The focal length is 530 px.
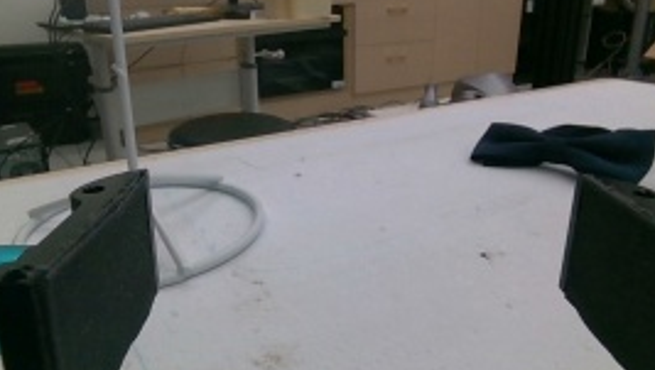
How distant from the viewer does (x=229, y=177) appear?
0.382m

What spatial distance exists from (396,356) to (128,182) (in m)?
0.141

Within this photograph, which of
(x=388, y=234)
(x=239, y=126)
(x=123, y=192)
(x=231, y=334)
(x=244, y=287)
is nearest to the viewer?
(x=123, y=192)

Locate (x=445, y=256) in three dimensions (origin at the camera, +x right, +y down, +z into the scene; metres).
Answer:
(0.059, 0.036, 0.274)

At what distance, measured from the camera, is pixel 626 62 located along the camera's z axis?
339.4 cm

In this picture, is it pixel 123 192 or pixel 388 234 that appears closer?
pixel 123 192

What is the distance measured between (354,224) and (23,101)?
259.2 centimetres

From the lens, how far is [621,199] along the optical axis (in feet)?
0.284

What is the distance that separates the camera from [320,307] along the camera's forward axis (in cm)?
23.2

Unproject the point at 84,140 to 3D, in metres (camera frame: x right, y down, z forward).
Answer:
(-1.212, -0.220, 2.600)

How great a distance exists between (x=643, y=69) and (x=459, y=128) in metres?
3.533

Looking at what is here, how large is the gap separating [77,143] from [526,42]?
283.8 centimetres

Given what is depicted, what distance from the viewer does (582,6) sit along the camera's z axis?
1.431 metres

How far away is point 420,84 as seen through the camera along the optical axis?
3.288 m

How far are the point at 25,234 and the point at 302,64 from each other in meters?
2.719

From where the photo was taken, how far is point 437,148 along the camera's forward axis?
17.12 inches

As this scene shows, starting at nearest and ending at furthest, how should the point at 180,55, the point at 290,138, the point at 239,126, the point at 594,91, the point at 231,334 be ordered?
the point at 231,334 → the point at 290,138 → the point at 594,91 → the point at 239,126 → the point at 180,55

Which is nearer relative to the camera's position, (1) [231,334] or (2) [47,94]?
(1) [231,334]

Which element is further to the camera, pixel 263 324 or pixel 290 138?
pixel 290 138

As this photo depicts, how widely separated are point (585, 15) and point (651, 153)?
1.282 m

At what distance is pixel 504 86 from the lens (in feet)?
8.276

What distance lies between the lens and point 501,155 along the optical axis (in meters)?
0.394

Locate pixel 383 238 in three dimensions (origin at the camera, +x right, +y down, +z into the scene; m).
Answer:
(0.030, 0.029, 0.291)
